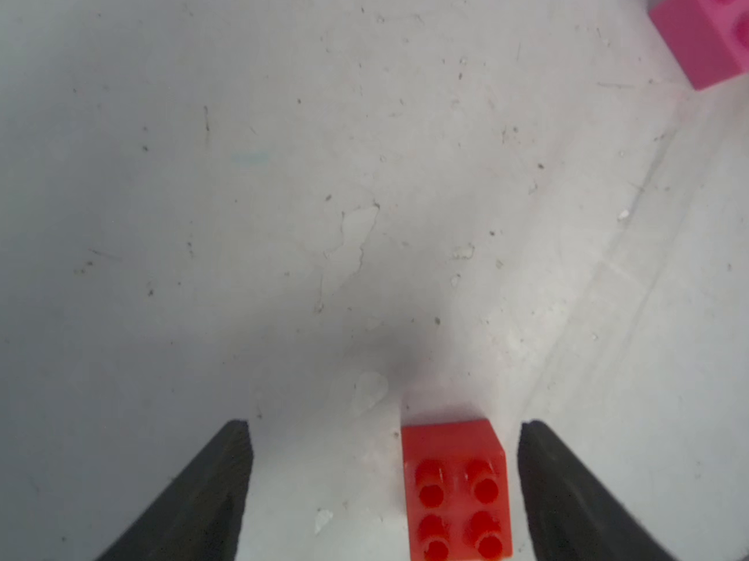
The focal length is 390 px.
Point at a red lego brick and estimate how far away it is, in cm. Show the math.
Location: (453, 458)
Edges: (406, 497), (507, 490)
Apparent span = √((507 - 406)² + (497 - 490)²) = 101 px
Physical span ≈ 3.0 cm
Distance from the camera = focal length × physical span / apparent span = 390 × 3.0 / 101 = 11.6 cm
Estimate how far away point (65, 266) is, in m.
0.14
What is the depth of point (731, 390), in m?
0.14
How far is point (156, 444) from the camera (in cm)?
13.7
